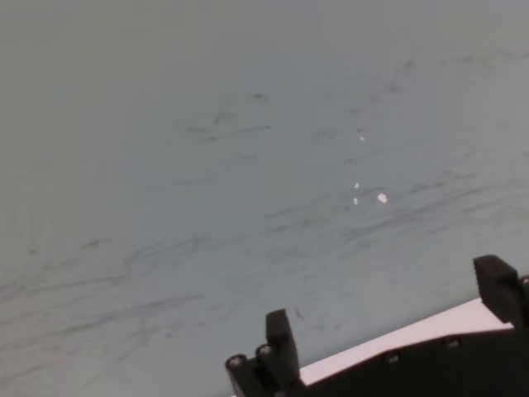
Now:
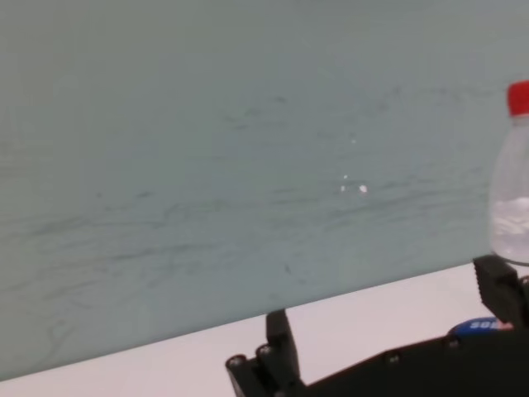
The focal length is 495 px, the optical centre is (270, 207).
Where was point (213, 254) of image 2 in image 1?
[197, 307]
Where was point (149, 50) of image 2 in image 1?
[76, 53]
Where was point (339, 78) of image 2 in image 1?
[333, 59]
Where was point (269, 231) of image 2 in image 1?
[266, 267]
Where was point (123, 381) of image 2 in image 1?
out of view
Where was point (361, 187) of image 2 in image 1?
[379, 196]
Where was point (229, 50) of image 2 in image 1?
[184, 39]
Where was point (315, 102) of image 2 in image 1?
[306, 95]
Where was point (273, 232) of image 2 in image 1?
[272, 269]
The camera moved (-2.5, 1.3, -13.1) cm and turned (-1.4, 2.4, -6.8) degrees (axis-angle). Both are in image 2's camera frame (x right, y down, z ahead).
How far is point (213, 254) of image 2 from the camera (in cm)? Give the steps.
Match in image 1: (197, 307)
Lens distortion: small
With the camera's turn undone = (197, 307) rotated by (1.4, -2.4, 6.8) degrees = (165, 285)
Shift in x = 165 - 213 = -48 px
Pixels from centre = 165 - 270 = -105 px
Depth = (focal length · move right - pixels from centre · move ahead) / shift = (495 · (-2.5) - (-105) · (-13.1)) / (-48) = (-1237.5 - 1375.5) / (-48) = -2613 / (-48) = 54.4 cm
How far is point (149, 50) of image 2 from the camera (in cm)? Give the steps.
Match in image 1: (76, 53)
Lens distortion: small
With the camera's turn undone = (76, 53) rotated by (1.4, -2.4, 6.8) degrees = (71, 13)
Shift in x = 71 - 149 = -78 px
Pixels from centre = 71 - 270 = -199 px
Depth = (focal length · move right - pixels from centre · move ahead) / shift = (495 · (-2.5) - (-199) · (-13.1)) / (-78) = (-1237.5 - 2606.9) / (-78) = -3844.4 / (-78) = 49.3 cm
